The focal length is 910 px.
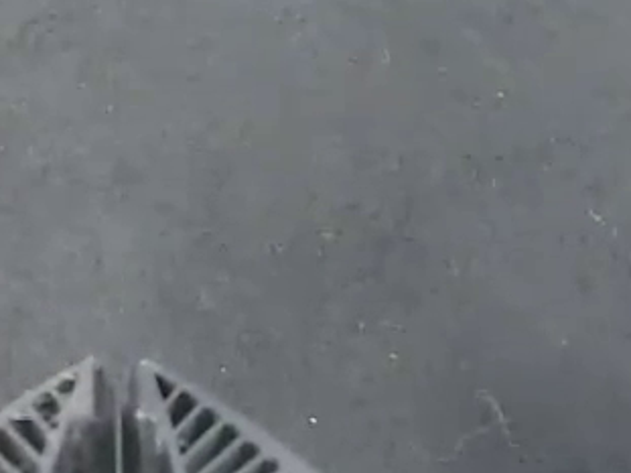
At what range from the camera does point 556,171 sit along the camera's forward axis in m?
0.201

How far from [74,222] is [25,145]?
2.3cm

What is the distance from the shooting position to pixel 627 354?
187mm

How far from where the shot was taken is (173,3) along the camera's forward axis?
0.216 meters

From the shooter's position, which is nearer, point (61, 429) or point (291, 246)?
point (61, 429)

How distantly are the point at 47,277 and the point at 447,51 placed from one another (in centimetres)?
10.1

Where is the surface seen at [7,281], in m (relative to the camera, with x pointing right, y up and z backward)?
(-0.067, -0.010, -0.193)

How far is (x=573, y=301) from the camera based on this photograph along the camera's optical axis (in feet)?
0.627

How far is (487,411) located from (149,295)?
0.238 ft

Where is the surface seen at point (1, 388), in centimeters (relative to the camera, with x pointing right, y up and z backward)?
(-6.6, -3.2, -18.4)

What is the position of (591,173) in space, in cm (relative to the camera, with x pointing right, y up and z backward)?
(5.7, 1.3, -20.1)

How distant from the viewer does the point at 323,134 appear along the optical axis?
204 millimetres

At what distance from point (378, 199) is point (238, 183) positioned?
0.100 feet

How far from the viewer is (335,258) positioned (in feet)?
0.637

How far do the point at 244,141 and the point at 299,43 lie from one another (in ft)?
0.088

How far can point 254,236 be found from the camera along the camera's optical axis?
0.196 meters

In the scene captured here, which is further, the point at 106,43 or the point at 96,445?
the point at 106,43

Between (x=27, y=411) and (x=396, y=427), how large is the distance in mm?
87

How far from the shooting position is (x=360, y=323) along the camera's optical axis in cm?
18.9

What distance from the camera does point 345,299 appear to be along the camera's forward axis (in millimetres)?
191

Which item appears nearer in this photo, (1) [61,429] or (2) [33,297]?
(1) [61,429]
